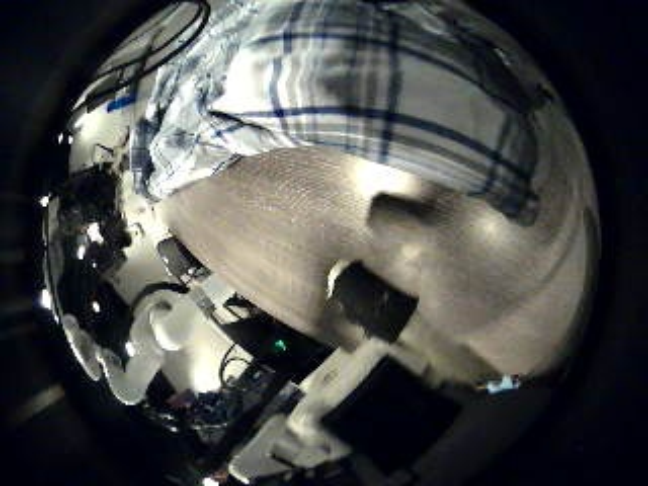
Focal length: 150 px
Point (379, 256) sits 4.0 inches from the camera.
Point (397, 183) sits 2.9 inches from the camera.
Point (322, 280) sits 5.6 inches from the camera.
